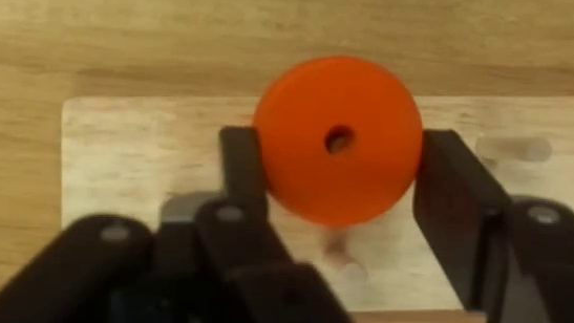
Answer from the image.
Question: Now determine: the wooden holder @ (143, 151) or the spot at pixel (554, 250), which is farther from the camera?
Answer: The wooden holder @ (143, 151).

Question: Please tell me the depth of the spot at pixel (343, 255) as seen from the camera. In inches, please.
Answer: 8.0 in.

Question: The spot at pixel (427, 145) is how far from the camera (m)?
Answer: 0.165 m.

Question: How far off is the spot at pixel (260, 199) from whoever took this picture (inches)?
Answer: 5.3 in.

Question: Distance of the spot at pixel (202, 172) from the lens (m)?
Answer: 0.199 m.

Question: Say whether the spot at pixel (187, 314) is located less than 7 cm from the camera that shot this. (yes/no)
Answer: No.

